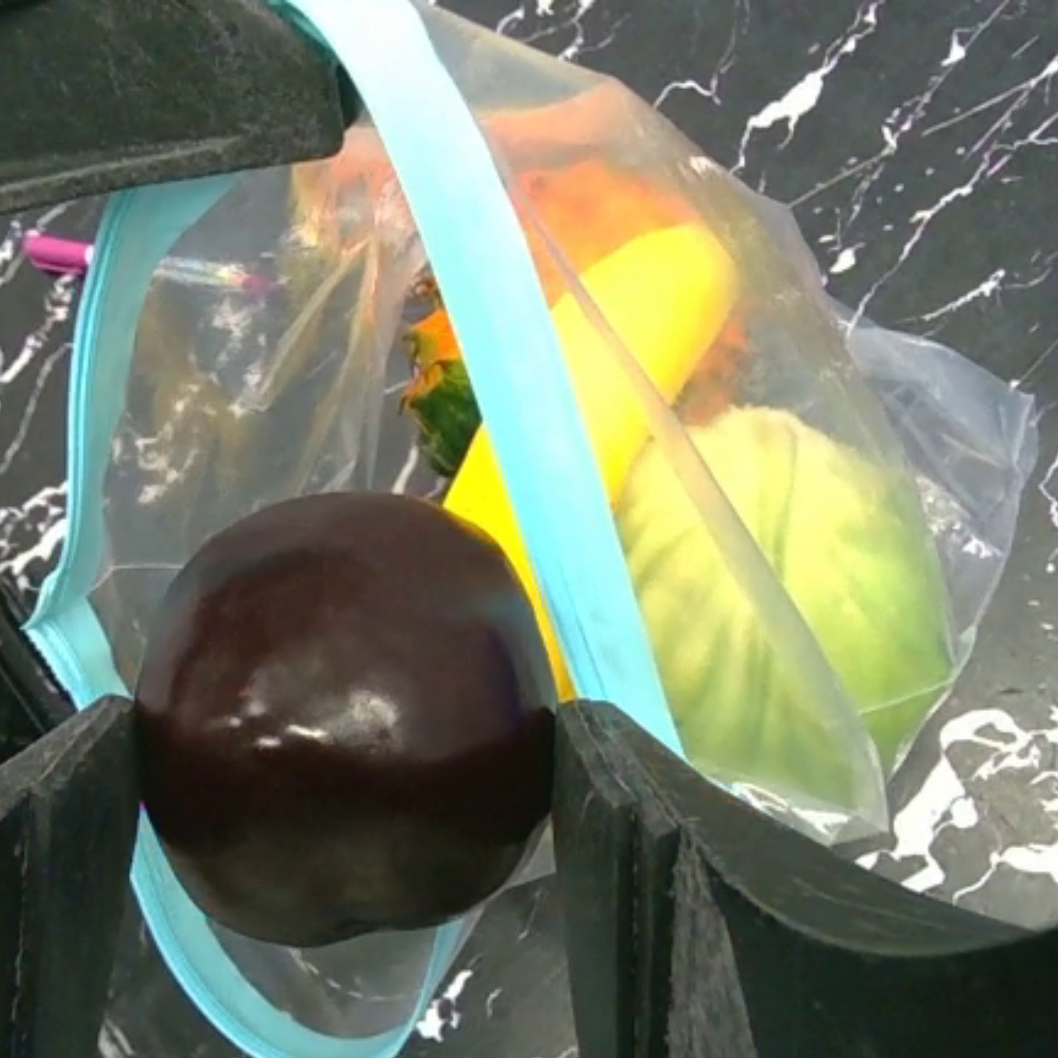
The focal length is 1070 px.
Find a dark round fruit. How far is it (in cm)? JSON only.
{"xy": [346, 716], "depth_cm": 12.8}
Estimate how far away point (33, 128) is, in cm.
12.9
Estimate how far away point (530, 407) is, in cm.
13.3
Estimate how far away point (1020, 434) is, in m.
0.318
